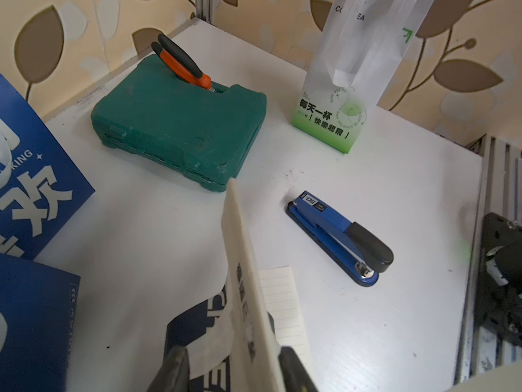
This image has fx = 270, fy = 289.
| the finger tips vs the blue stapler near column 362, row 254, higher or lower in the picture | lower |
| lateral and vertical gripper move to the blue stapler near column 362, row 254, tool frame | right 6.7 inches, then down 4.7 inches |
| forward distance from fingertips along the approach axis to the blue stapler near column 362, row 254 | 8.8 inches |
